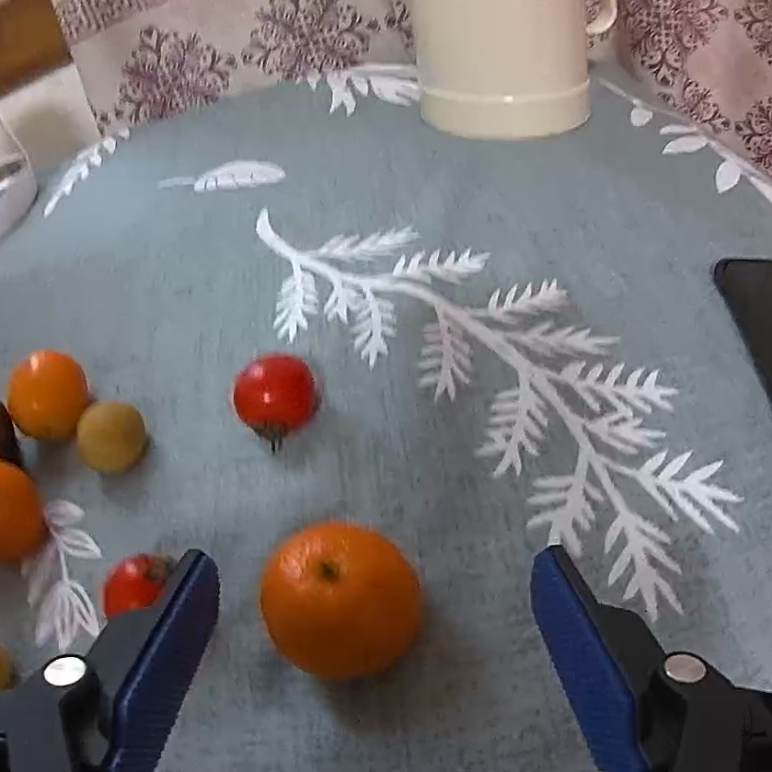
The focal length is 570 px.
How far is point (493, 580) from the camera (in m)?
0.149
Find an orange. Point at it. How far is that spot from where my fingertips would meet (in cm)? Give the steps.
Where the fingertips would meet: pixel (379, 565), depth ≈ 12.9 cm
Orange: pixel (341, 597), depth ≈ 12.2 cm
Ahead = object depth − fingertip depth = 12.2 − 12.9 = -0.7 cm
Right of the fingertips ≈ -0.9 cm
Down from the fingertips ≈ 0.6 cm
Distance = √(ahead² + right² + down²) = √((-0.7)² + (-0.9)² + 0.6²) = 1.3 cm
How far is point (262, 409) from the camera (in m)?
0.185
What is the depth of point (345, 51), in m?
0.501
